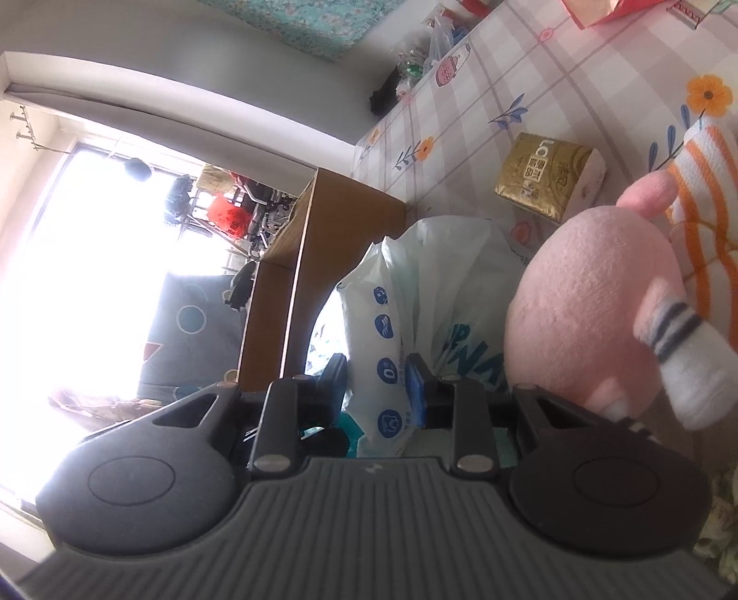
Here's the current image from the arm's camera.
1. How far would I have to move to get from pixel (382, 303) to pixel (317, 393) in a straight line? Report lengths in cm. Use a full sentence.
The 3D distance between pixel (382, 303) and pixel (317, 393) comes to 7 cm.
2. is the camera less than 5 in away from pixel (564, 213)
no
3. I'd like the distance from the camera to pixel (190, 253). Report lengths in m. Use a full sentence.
Pixel (190, 253) sits 2.91 m from the camera.
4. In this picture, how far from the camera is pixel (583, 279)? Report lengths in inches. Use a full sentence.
Pixel (583, 279) is at a depth of 4 in.
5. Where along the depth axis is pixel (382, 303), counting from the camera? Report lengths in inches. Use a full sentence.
The z-distance from the camera to pixel (382, 303) is 6 in.
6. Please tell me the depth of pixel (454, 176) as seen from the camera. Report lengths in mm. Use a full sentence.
The distance between the lens and pixel (454, 176) is 371 mm.
